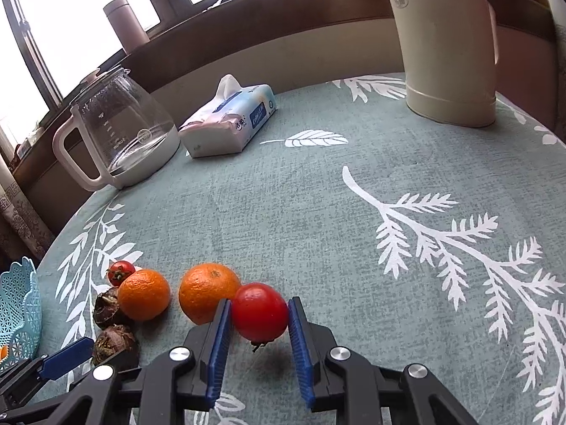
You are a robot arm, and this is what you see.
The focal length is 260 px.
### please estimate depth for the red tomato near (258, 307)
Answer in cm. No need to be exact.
11

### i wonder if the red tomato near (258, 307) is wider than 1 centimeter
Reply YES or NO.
YES.

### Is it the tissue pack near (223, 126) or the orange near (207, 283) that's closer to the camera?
orange

